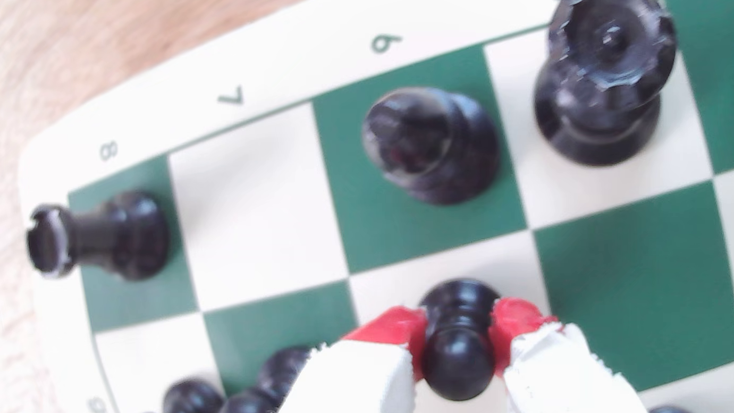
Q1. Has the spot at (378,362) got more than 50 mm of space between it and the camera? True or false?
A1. true

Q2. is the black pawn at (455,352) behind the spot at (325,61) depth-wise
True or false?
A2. false

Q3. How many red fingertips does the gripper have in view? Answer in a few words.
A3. Two red fingertips.

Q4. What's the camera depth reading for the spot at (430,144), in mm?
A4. 96 mm

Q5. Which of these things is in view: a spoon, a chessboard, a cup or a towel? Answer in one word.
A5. Chessboard

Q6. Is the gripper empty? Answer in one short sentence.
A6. No, it is holding a black piece.

